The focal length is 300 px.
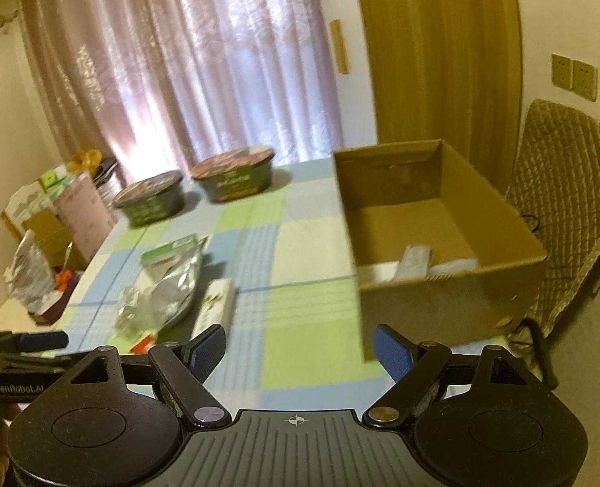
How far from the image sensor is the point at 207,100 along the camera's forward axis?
145.8 cm

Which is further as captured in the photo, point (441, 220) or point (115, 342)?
point (441, 220)

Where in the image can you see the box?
[446, 256]

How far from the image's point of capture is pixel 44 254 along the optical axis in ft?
3.363

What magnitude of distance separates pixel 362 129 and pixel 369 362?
33.43 inches

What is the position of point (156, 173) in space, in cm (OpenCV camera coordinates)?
(-87.4, -43.5, 163.1)

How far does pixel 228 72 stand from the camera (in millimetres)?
1381

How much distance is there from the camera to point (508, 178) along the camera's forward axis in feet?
2.768

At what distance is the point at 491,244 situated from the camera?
0.365m

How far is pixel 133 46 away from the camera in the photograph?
1150 millimetres

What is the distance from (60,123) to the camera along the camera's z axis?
1.400 m

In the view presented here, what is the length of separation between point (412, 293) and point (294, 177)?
0.550 meters

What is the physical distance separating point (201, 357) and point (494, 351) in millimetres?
104

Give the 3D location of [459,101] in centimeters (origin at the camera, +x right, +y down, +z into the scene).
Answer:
(45.5, -41.3, 69.3)

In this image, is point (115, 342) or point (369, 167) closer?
point (115, 342)

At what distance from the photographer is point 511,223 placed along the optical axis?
0.299 metres

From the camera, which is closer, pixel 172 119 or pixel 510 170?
pixel 510 170

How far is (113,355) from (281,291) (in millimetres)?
382
